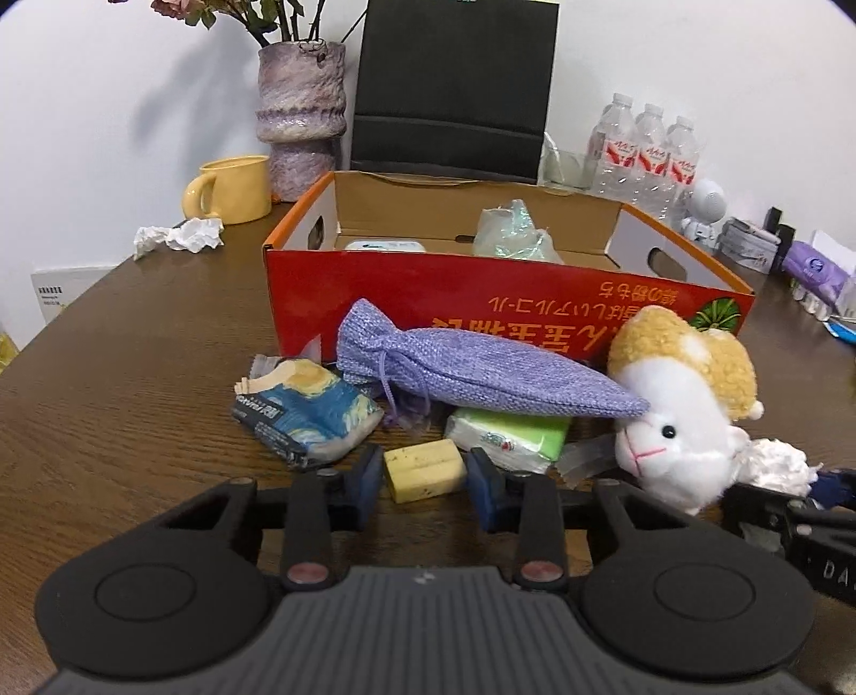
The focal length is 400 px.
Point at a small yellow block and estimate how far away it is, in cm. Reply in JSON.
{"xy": [420, 471], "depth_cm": 15.5}
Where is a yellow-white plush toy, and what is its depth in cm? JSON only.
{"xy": [696, 379], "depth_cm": 16.2}
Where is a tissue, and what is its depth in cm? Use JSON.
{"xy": [194, 235], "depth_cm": 37.2}
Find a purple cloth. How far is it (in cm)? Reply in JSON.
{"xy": [450, 365], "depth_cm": 16.1}
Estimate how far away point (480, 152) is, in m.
0.479
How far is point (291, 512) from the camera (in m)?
0.079
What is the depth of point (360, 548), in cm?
14.0
